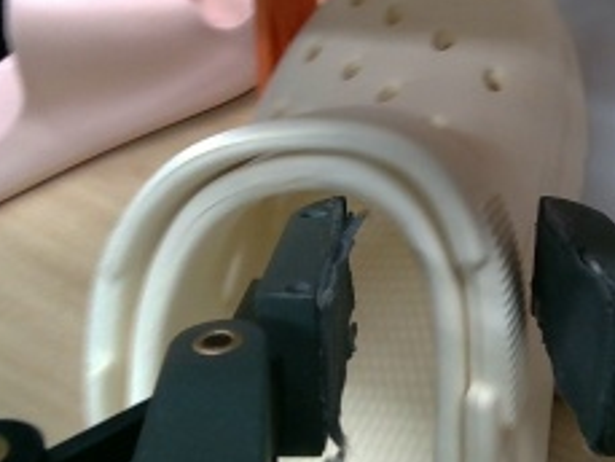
Determine whether point (6, 119) is located at a distance greater than 24 cm from the camera. Yes
How far is point (46, 272) located from point (52, 412), in centimetres? No need to be exact. About 7 cm
How much distance separates the camera from point (52, 412), in centimetres? No need to be exact. About 24 cm
What's the range from the camera to point (95, 455), in centimetres? No need to be exact. About 7 cm
Estimate how far from the lens point (275, 280) is. [centimetres] No need to be exact. About 8 cm
Range to point (302, 243), in centimetres? No need to be exact. About 9 cm
Find which of point (312, 431) and point (46, 272) lies farther from the camera. Point (46, 272)
If I drew a straight line from point (95, 455) to point (275, 280), how long would it be, in centimetres? No need to be exact. About 3 cm
